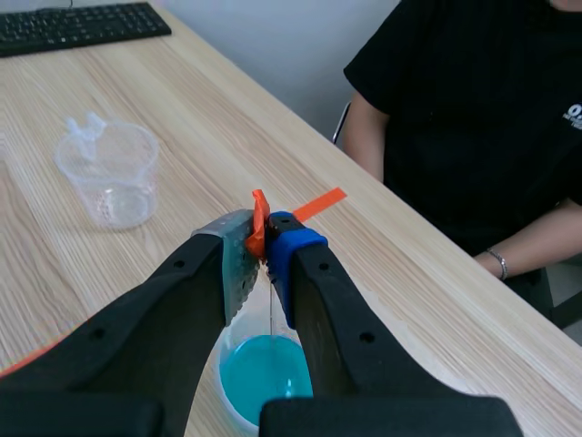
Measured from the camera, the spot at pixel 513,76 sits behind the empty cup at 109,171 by 9.6 centimetres.
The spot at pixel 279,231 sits 11.2 centimetres from the camera.
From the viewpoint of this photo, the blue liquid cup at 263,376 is 30.7 centimetres away.
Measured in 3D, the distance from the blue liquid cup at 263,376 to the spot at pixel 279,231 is 23.7 centimetres.
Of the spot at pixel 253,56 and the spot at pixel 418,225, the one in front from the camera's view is the spot at pixel 418,225.
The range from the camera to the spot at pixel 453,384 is 34.6 centimetres.
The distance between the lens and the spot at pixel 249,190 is 46.6 centimetres.
